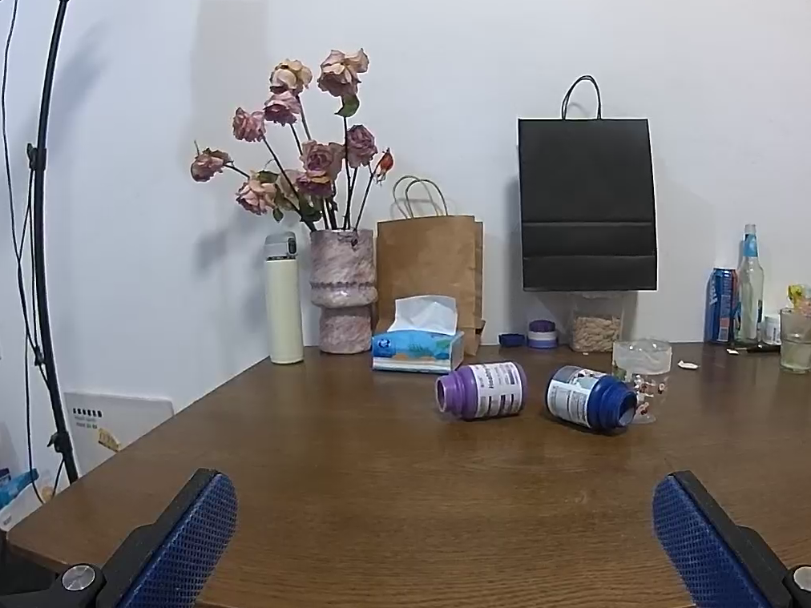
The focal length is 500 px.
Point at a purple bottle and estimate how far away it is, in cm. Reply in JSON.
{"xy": [493, 388], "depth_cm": 55.7}
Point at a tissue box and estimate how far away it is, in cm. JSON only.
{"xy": [399, 349], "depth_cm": 78.8}
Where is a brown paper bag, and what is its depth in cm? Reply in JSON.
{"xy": [421, 255], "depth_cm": 93.8}
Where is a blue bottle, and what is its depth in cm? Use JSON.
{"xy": [591, 400], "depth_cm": 50.7}
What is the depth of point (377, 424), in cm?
56.4
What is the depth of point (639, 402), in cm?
52.8
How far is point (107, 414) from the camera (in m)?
1.11
